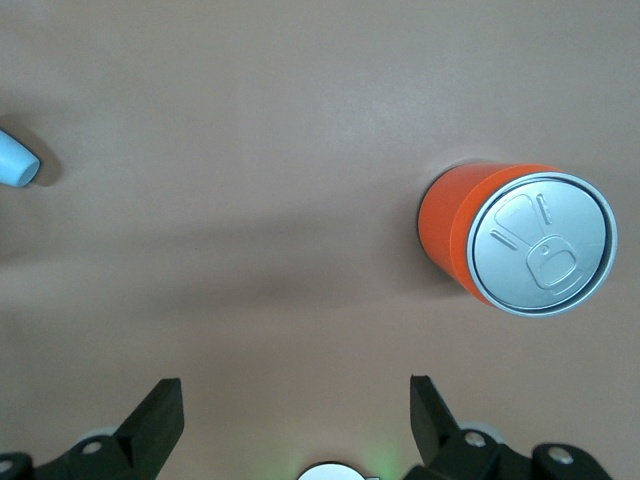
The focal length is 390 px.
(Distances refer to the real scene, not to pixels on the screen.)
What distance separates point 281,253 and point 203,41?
13.45 inches

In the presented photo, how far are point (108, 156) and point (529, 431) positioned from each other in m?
0.866

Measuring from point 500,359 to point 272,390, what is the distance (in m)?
0.404

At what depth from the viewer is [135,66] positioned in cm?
57.9

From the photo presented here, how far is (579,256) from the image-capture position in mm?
429

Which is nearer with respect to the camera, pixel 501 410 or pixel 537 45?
pixel 537 45

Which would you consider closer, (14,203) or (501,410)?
(14,203)

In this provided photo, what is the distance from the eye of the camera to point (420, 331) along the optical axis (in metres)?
0.661

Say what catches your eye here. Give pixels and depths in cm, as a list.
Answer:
- cup [15, 159]: 56.2 cm

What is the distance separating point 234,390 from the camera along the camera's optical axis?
0.690 m

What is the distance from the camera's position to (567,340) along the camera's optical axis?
0.659 m

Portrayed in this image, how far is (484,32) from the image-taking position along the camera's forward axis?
1.842ft

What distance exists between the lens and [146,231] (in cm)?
63.3

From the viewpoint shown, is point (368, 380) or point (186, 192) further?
point (368, 380)

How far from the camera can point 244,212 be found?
2.044ft

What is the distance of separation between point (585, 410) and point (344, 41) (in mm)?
750

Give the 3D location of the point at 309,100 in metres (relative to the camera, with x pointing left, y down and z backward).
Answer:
(0.020, -0.214, -0.585)

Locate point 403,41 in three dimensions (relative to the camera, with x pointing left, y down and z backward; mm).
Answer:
(-119, -294, -566)
